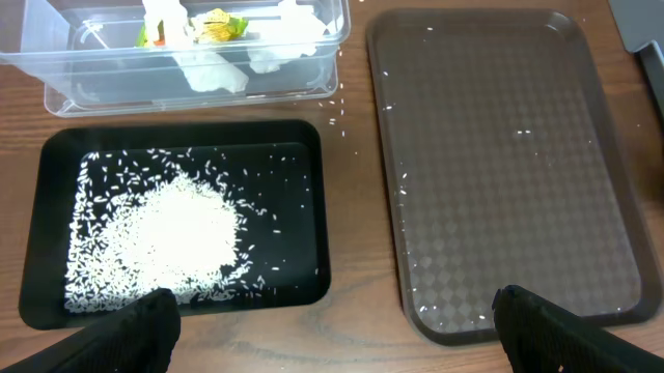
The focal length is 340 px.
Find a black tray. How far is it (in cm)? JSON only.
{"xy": [302, 145], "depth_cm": 38.6}
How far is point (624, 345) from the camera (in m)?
0.061
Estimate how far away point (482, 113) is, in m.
0.420
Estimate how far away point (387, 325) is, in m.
0.348
